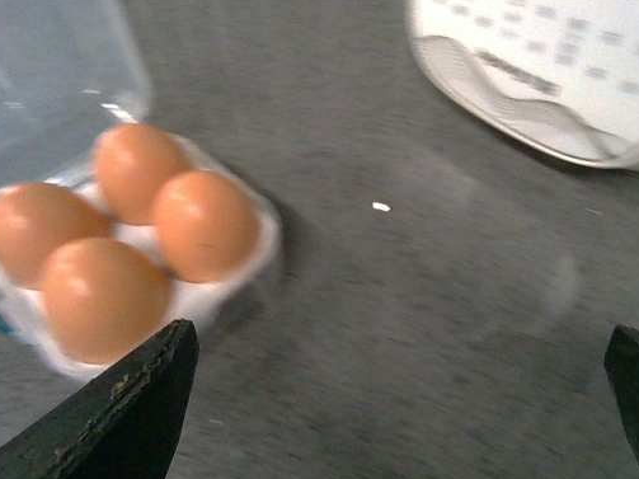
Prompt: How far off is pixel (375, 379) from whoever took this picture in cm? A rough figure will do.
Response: The camera sees pixel (375, 379) at a depth of 21 cm.

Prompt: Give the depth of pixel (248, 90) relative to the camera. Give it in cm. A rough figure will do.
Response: In camera coordinates, pixel (248, 90) has a depth of 34 cm.

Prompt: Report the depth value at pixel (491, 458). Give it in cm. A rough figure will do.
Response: Seen from the camera, pixel (491, 458) lies at a depth of 18 cm.

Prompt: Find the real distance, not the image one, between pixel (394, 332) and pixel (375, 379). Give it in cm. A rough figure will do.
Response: Straight-line distance, pixel (394, 332) to pixel (375, 379): 2 cm.

